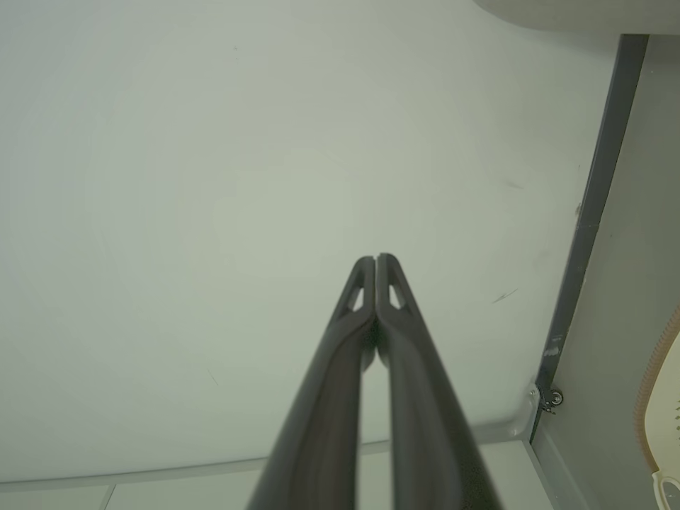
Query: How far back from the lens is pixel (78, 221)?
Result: 541 millimetres
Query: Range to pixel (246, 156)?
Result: 531 millimetres
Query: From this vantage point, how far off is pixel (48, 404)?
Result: 755 millimetres
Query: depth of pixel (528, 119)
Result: 533 millimetres
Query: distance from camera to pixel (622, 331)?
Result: 583 millimetres
